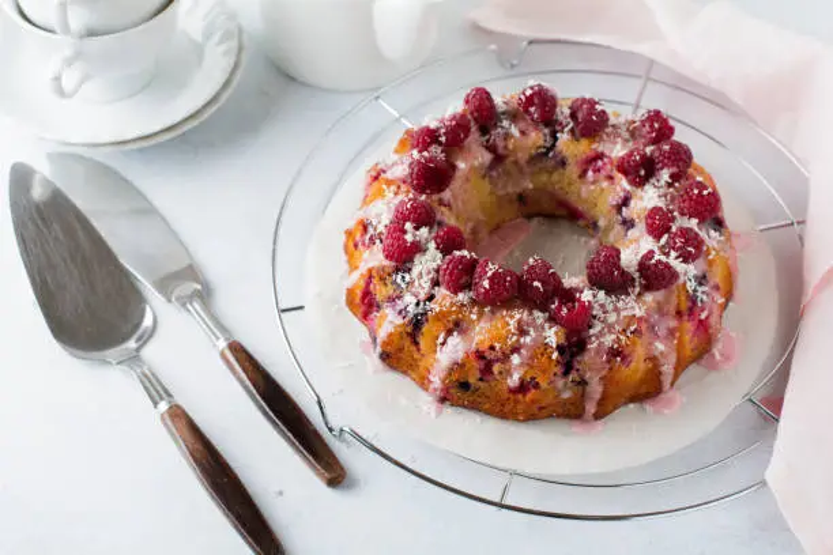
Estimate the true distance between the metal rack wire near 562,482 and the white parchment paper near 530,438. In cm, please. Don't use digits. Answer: Three centimetres
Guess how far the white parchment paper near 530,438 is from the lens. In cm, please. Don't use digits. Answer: Seventy-three centimetres
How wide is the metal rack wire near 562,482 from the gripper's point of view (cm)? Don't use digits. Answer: Thirty centimetres
